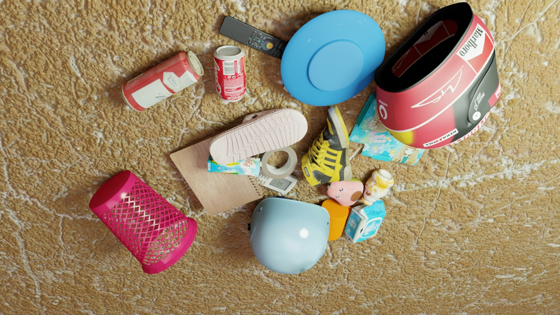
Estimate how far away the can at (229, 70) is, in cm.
84.1
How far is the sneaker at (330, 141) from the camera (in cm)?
98.2
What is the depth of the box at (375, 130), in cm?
101.4
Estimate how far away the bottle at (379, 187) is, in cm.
110.7
